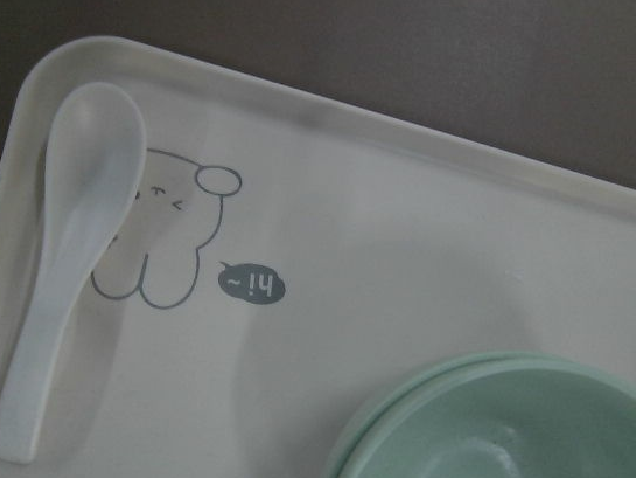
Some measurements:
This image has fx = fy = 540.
If you stretched a string from the spot at pixel <67, 160> straight to the spot at pixel <468, 292>, how long would it be in cm? Format: JSON
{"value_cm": 19.8}
Next, the distance between the spot at pixel <542, 118> and the spot at pixel <152, 318>. Use cm. Format: JSON
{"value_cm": 21.9}
What's the depth to the spot at pixel <340, 247> in cm? Format: JSON
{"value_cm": 25.9}
